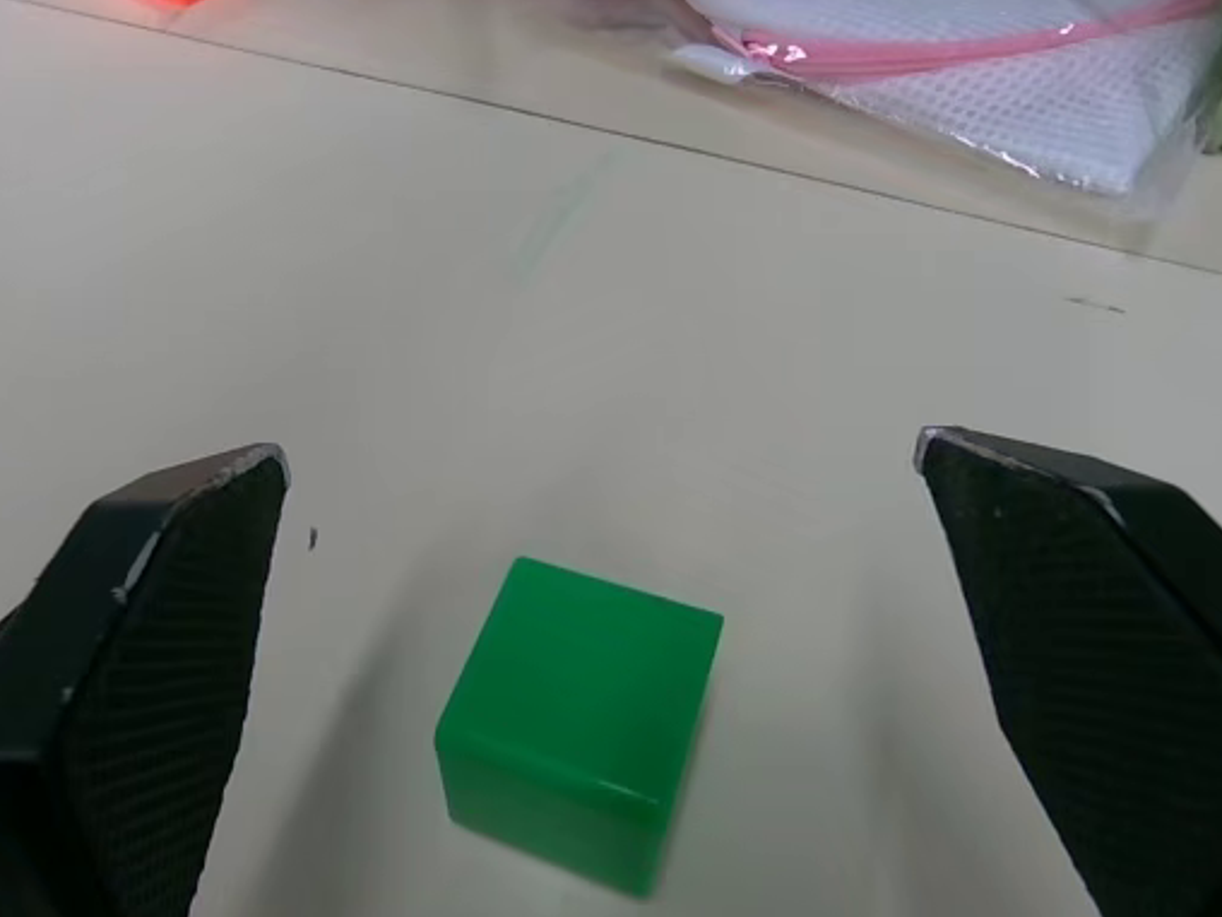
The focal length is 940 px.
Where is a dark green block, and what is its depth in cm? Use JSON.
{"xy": [580, 720], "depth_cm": 10.9}
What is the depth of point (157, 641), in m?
0.068
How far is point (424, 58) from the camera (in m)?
0.291
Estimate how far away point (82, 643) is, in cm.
6.1
